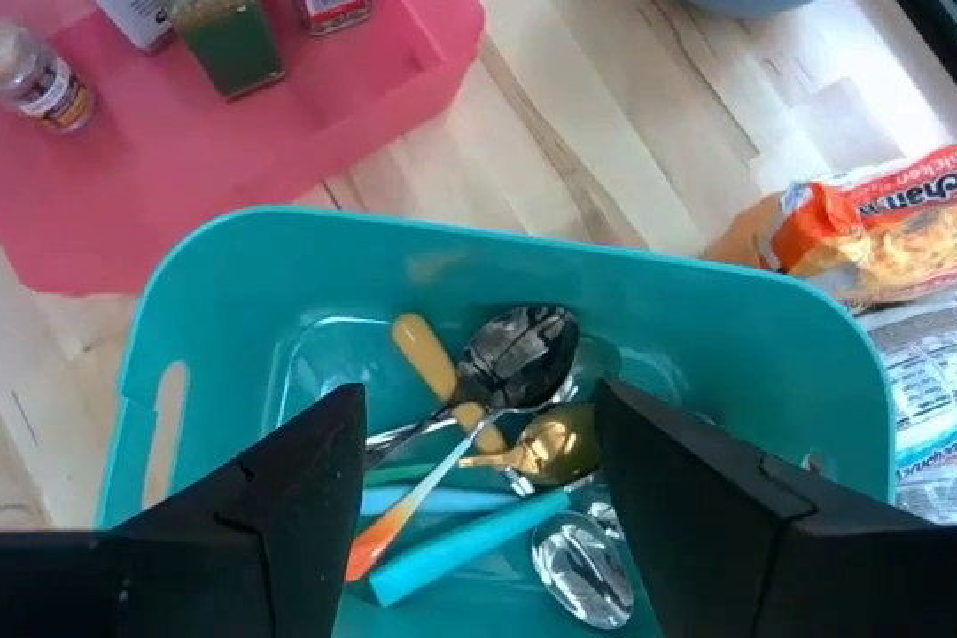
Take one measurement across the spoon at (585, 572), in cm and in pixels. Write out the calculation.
Physical size ~ 3.9 cm
Edges: (553, 594), (616, 552)
Size in pixels = sqrt((616 - 553)**2 + (594 - 552)**2) = 76 px
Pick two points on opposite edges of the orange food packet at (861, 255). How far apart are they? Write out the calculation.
Physical size ~ 5.6 cm
Edges: (853, 172), (866, 303)
Size in pixels = sqrt((866 - 853)**2 + (303 - 172)**2) = 132 px
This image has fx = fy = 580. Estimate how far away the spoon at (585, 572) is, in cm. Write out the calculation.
Depth = focal length * physical size / size in pixels = 580 * 3.9 / 76 = 29.8 cm
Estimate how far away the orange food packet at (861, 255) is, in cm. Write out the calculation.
Depth = focal length * physical size / size in pixels = 580 * 5.6 / 132 = 24.6 cm
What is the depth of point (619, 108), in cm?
34.2
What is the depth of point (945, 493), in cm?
25.0
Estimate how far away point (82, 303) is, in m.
0.33
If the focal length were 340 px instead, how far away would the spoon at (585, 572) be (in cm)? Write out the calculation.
Depth = focal length * physical size / size in pixels = 340 * 3.9 / 76 = 17.4 cm
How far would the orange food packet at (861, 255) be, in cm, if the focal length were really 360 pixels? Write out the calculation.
Depth = focal length * physical size / size in pixels = 360 * 5.6 / 132 = 15.3 cm
